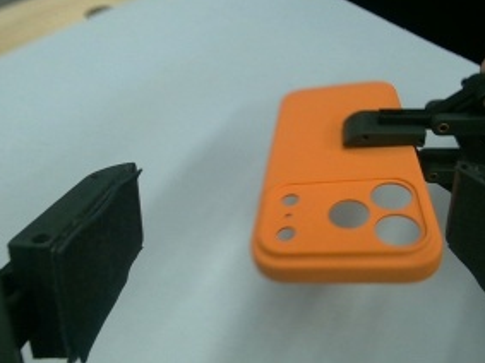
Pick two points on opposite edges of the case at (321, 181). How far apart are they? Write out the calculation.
Actual span ≈ 7.2 cm
Opposite edges: (264, 181), (424, 181)
Span in the image = 424 - 264 = 160 px
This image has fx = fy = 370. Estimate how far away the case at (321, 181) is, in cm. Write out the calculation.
Distance = focal length · actual span / span in the image = 370 · 7.2 / 160 = 16.6 cm
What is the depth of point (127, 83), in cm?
35.3
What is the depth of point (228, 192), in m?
0.299
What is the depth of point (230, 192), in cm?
29.9
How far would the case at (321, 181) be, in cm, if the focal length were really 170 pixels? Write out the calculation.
Distance = focal length · actual span / span in the image = 170 · 7.2 / 160 = 7.7 cm
